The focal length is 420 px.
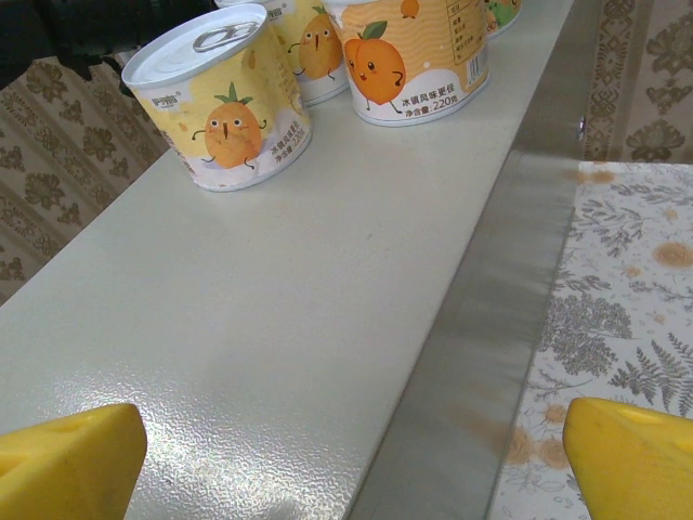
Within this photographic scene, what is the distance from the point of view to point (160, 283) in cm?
18.6

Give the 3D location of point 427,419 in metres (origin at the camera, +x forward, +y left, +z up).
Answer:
(0.147, -0.027, -0.056)

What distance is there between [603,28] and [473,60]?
1.482 ft

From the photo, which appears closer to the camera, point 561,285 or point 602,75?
point 561,285

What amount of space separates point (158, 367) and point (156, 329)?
0.063 feet

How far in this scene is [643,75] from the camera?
0.536 m

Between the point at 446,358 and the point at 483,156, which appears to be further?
the point at 483,156

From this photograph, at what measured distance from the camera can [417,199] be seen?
0.172 m

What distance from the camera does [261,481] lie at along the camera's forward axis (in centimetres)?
11.6

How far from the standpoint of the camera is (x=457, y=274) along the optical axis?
0.144 meters

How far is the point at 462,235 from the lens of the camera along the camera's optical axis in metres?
0.153

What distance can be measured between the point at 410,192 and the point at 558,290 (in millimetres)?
413

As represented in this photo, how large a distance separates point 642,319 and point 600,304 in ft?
0.141

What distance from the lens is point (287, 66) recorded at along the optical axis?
0.211 m

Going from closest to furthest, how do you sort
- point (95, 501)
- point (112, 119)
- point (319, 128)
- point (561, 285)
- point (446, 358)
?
1. point (95, 501)
2. point (446, 358)
3. point (319, 128)
4. point (561, 285)
5. point (112, 119)

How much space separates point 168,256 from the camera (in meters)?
0.197

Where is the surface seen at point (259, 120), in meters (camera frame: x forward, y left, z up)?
(0.196, 0.042, 0.065)

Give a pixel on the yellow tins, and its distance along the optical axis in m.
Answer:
(222, 103), 0.185 m
